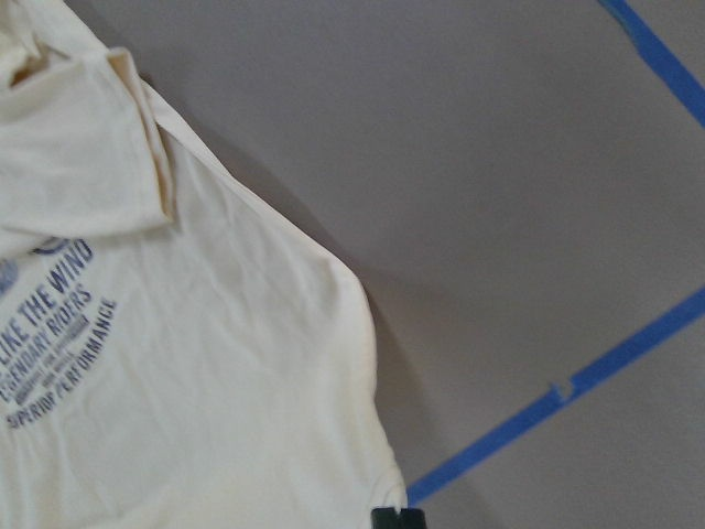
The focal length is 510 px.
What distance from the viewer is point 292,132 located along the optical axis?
27.0 centimetres

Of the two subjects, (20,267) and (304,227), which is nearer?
(304,227)

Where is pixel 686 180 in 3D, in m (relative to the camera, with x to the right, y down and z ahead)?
(0.147, -0.036, 0.224)

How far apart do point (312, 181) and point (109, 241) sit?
0.438ft

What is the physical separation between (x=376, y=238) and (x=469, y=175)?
0.185 ft

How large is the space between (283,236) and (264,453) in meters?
0.12

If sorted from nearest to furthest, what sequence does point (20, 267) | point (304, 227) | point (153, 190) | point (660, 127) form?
point (660, 127), point (304, 227), point (153, 190), point (20, 267)

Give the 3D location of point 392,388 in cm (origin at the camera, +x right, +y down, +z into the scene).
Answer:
(2.1, 6.7, 27.2)

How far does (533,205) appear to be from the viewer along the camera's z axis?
9.54 inches

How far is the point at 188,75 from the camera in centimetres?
28.3

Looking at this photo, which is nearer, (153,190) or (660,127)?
(660,127)

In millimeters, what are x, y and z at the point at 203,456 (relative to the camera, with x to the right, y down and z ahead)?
(-86, 111, 292)

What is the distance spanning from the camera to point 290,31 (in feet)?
0.87

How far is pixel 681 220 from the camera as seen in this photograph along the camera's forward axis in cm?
22.7

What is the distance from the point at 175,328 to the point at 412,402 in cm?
14.5

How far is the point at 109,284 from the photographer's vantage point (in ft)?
1.02

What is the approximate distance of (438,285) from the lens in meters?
0.26

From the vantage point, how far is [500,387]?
25.7 cm

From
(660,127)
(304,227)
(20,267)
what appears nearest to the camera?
(660,127)

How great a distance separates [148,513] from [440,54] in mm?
311

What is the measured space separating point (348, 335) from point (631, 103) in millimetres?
168

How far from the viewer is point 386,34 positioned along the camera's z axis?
25.2 centimetres
